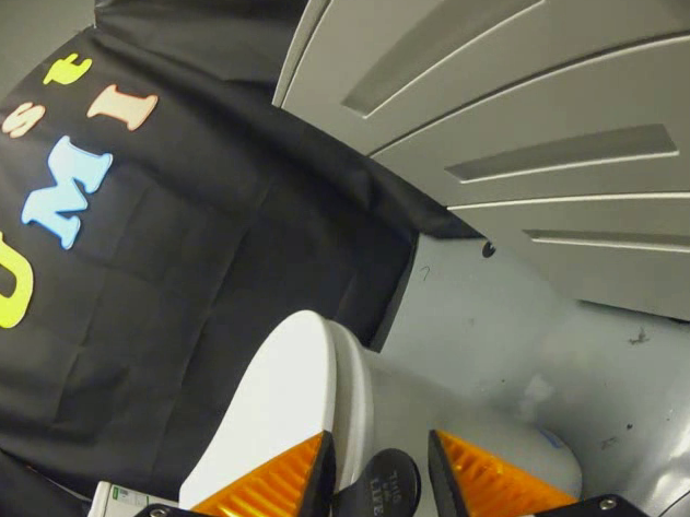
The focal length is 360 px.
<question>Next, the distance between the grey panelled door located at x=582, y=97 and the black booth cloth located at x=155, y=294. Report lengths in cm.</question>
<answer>They're about 109.6 centimetres apart.</answer>
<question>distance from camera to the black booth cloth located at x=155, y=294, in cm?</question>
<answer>About 96.4 centimetres.</answer>
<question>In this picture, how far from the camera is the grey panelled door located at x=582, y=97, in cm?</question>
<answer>Roughly 12.9 centimetres.</answer>
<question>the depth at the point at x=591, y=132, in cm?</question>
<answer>Somewhere near 14.8 centimetres.</answer>
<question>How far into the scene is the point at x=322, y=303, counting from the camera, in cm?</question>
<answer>114.8 centimetres.</answer>
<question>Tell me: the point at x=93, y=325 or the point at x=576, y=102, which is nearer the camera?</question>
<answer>Closer: the point at x=576, y=102</answer>
